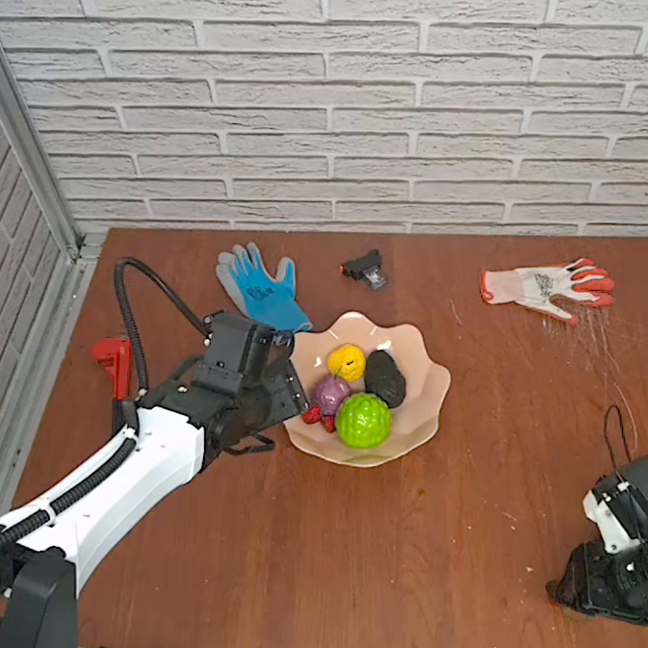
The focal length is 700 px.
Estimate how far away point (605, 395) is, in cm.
105.2
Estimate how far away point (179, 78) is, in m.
1.039
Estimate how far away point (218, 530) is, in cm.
90.7
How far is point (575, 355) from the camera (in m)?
1.094
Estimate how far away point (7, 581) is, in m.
0.472
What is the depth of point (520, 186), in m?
1.205
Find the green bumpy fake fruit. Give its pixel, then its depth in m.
(364, 420), 0.923 m
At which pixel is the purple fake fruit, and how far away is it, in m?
(330, 391), 0.981 m
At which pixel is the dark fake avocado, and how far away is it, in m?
(383, 379), 0.988 m
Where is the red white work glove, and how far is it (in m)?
(548, 288), 1.181 m
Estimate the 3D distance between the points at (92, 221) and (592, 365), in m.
0.892
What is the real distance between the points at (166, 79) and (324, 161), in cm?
27.5
